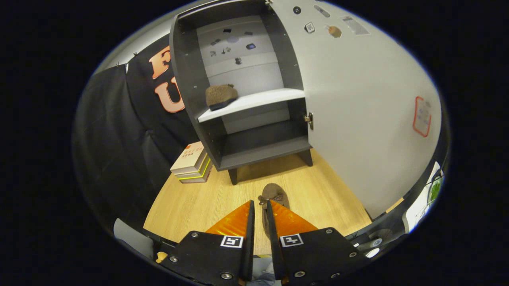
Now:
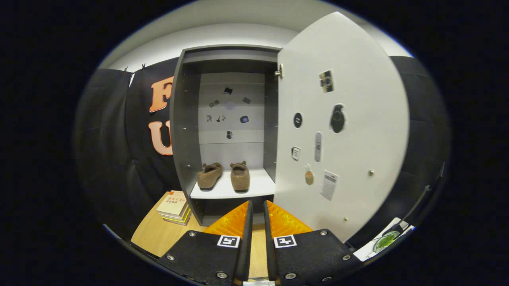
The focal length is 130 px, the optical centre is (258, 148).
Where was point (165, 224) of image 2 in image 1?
[182, 187]
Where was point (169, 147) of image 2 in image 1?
[180, 101]
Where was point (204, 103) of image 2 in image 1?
[206, 44]
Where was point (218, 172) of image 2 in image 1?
[231, 90]
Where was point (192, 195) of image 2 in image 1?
[201, 117]
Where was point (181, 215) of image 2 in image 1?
[198, 167]
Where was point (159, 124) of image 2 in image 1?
[165, 84]
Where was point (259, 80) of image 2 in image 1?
[256, 19]
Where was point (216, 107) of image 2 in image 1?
[219, 44]
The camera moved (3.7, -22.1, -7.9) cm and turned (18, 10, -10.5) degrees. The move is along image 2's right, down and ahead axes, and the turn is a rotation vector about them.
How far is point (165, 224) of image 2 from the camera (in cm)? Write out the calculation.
Same point in image 1: (182, 187)
Lens distortion: too large to triangulate
Depth by eye ~ 46.1 cm
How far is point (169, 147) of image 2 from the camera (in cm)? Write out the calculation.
Same point in image 1: (180, 101)
Lens distortion: too large to triangulate
Depth by eye ~ 71.5 cm
